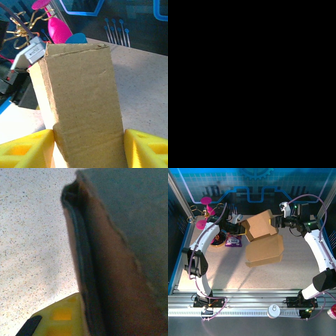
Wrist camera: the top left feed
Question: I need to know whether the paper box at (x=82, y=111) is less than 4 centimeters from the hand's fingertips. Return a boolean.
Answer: true

